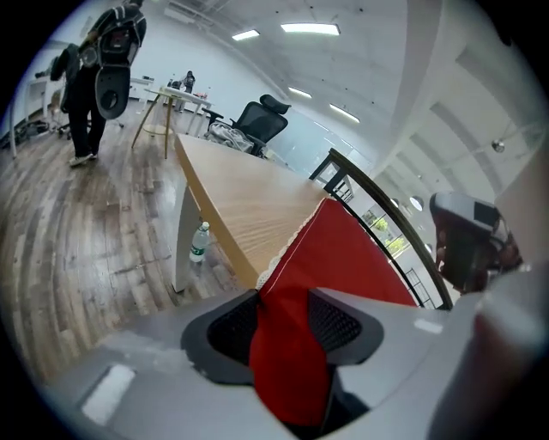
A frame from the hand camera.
Q: In this picture, how far from the camera is the surface at <294, 118> in millimeters? A rough figure will do.
A: ~5072mm
Q: What is the distance between the camera and the surface at <164, 253> in millimeters? A rough figure will do.
A: ~655mm
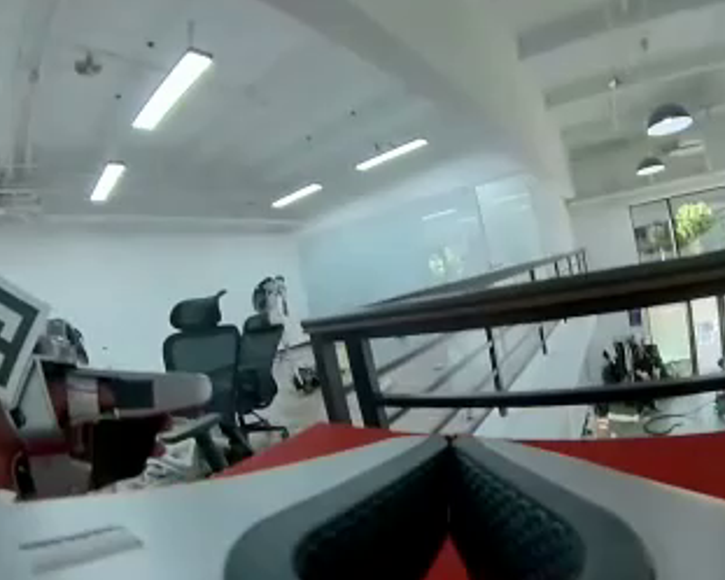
Q: In this picture, how far from the camera is the surface at <227, 19> in millimeters? A rough figure will do.
A: ~2812mm
Q: What is the distance between the camera and the surface at <364, 329> in millimeters? A rough figure will do.
A: ~900mm
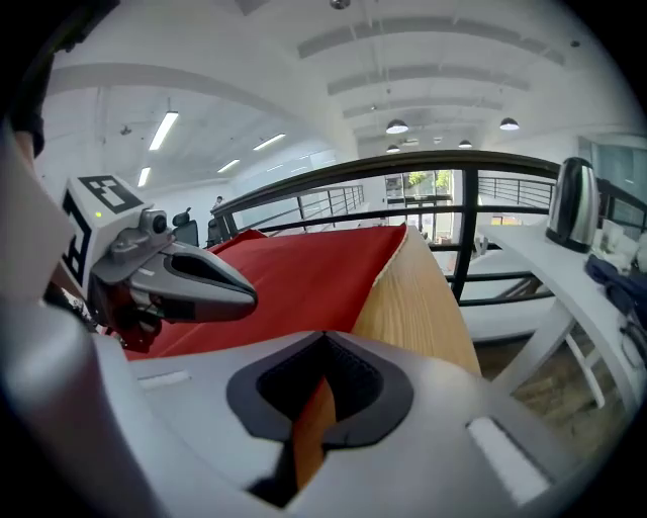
Q: In this picture, how far from the camera is the surface at <272, 154> in millimeters? A rough figure will do.
A: ~5015mm
Q: What is the distance between the camera and the surface at <428, 336> in millimeters? A rough figure will do.
A: ~136mm
